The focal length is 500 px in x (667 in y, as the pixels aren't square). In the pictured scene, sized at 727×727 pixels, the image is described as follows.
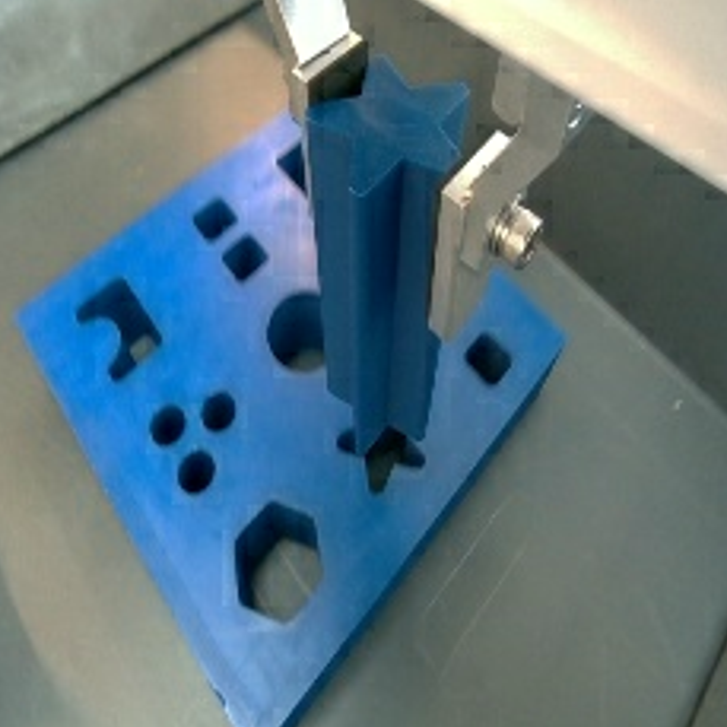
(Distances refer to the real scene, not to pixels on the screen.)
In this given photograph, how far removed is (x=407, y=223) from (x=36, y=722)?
26.9 centimetres

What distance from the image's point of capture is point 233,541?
0.24 meters

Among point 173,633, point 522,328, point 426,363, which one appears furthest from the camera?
point 522,328

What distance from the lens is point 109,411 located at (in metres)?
0.26

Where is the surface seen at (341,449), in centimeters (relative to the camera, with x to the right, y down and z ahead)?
(-1.2, 3.4, 26.3)

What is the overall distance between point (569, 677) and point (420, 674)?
0.08 metres

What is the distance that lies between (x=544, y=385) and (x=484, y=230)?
0.25 m

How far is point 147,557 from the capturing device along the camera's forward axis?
0.23 meters

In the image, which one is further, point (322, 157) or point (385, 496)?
point (385, 496)

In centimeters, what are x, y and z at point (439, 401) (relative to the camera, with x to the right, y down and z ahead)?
(4.1, 1.5, 27.0)

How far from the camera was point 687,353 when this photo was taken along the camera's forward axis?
1.083ft

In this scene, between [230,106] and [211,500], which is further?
[230,106]

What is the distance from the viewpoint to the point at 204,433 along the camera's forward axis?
258 mm

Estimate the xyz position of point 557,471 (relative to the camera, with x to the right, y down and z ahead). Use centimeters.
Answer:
(12.0, 5.0, 30.7)

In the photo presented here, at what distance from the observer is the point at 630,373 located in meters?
0.34

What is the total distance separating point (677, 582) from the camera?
0.930ft

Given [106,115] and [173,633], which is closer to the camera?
[173,633]

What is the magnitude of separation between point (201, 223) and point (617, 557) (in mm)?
299

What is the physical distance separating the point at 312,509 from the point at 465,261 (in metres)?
0.16

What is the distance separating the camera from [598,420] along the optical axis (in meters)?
0.32

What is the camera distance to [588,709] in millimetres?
257

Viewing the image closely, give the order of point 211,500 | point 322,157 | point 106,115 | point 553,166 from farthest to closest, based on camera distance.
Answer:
point 106,115 → point 553,166 → point 211,500 → point 322,157

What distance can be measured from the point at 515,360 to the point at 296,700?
173mm
